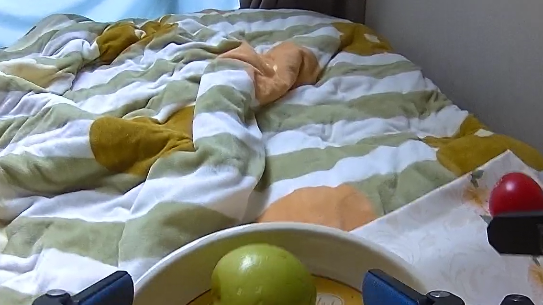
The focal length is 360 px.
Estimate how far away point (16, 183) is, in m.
0.469
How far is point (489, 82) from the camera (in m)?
0.721
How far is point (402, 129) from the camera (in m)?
0.629
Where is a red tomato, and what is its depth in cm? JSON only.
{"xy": [515, 193], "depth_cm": 12.2}
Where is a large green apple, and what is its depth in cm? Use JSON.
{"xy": [262, 291], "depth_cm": 15.4}
